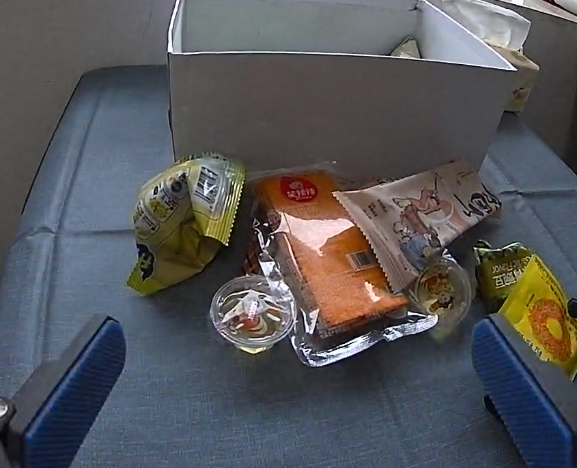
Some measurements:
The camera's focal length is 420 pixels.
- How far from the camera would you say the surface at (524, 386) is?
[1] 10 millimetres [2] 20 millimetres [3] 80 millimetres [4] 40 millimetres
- 3
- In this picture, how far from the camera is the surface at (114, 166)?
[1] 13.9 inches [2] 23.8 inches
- 1
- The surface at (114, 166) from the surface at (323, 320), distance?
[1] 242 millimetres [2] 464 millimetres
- 1
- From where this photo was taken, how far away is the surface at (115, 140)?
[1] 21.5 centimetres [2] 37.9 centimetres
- 2
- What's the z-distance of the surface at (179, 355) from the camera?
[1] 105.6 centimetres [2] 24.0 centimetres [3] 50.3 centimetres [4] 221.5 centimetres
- 2
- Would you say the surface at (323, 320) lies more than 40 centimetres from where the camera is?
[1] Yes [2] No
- 2
